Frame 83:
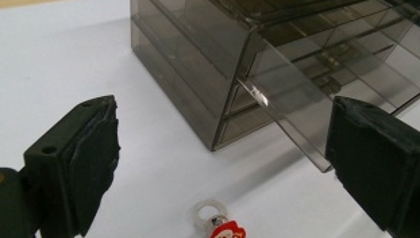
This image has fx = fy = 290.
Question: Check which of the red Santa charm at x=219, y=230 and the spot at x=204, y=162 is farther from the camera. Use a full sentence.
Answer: From the camera's viewpoint, the farther of the red Santa charm at x=219, y=230 and the spot at x=204, y=162 is the spot at x=204, y=162.

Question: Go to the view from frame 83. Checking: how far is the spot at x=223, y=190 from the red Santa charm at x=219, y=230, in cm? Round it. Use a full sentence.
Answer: The segment joining the spot at x=223, y=190 and the red Santa charm at x=219, y=230 has a length of 4 centimeters.

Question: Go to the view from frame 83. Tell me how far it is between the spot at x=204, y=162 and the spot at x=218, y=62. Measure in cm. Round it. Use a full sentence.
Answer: The spot at x=204, y=162 and the spot at x=218, y=62 are 7 centimeters apart.

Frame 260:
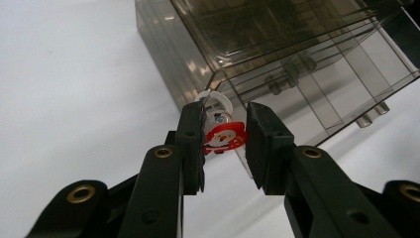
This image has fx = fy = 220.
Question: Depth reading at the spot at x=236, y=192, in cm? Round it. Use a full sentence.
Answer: The spot at x=236, y=192 is at a depth of 20 centimeters.

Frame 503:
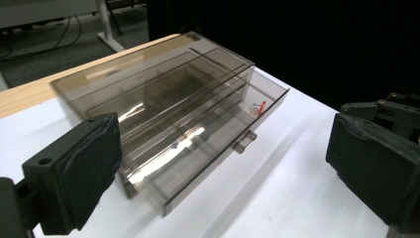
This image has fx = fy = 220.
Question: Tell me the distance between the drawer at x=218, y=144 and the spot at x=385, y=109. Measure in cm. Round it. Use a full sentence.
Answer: In the real scene, the drawer at x=218, y=144 and the spot at x=385, y=109 are separated by 21 centimeters, point to point.

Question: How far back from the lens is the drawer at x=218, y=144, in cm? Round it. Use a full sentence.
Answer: In camera coordinates, the drawer at x=218, y=144 has a depth of 33 centimeters.

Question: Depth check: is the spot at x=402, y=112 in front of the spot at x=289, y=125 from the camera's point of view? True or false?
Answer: True.

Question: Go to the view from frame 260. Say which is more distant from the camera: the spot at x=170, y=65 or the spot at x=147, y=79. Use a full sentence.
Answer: Between the spot at x=170, y=65 and the spot at x=147, y=79, the object deeper in the scene is the spot at x=147, y=79.

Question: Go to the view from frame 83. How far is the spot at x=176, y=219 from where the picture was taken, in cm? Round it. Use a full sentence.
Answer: The distance between the camera and the spot at x=176, y=219 comes out to 17 centimeters.

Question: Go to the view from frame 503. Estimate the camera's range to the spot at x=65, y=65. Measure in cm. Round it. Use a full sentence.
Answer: The depth of the spot at x=65, y=65 is 141 centimeters.

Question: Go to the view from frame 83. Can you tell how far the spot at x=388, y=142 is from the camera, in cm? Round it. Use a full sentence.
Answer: The camera is separated from the spot at x=388, y=142 by 8 centimeters.

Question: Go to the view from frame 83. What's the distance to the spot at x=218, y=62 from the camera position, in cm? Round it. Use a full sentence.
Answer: The photo places the spot at x=218, y=62 at a depth of 17 centimeters.

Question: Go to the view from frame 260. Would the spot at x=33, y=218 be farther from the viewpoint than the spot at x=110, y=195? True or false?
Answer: True.

